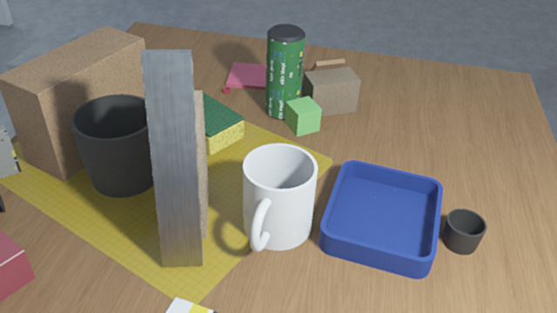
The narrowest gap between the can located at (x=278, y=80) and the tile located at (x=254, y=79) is 37 mm.
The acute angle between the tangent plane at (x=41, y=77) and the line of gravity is 90°.
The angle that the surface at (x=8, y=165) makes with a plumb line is 0°.
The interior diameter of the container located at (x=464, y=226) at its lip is 39 mm.
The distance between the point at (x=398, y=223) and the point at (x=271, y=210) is 165 mm.
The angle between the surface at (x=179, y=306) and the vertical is 90°.
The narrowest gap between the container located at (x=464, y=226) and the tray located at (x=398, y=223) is 7 mm.
